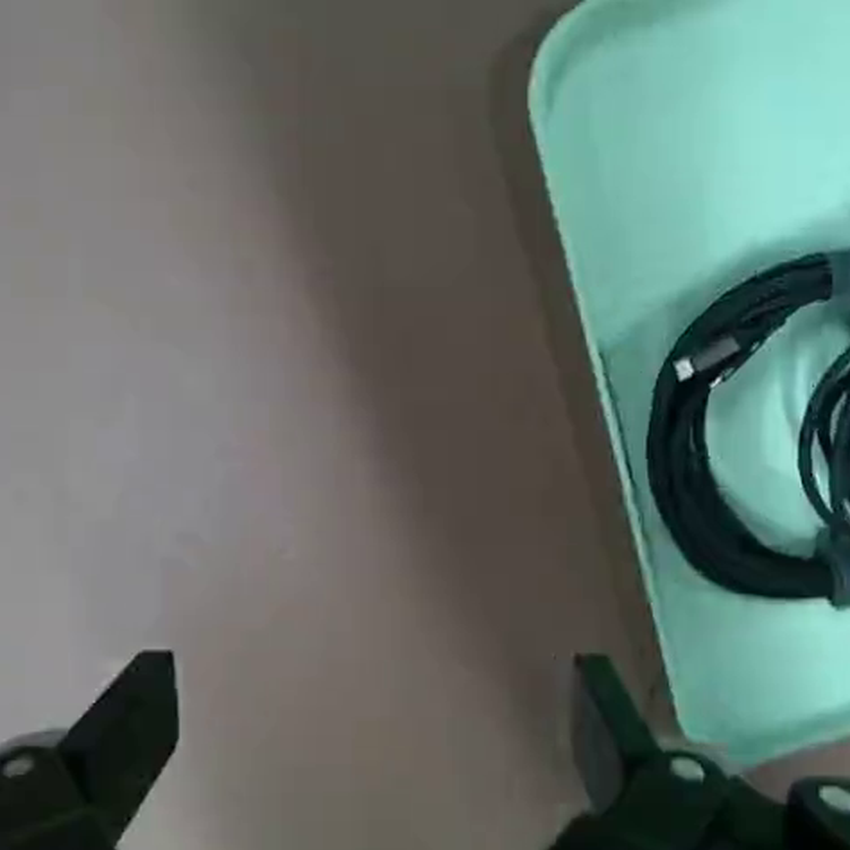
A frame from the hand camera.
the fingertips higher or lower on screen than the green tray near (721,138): lower
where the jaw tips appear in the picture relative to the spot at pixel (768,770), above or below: above
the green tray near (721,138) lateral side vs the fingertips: right
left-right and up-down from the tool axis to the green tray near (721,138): right: 5.3 inches and up: 6.3 inches
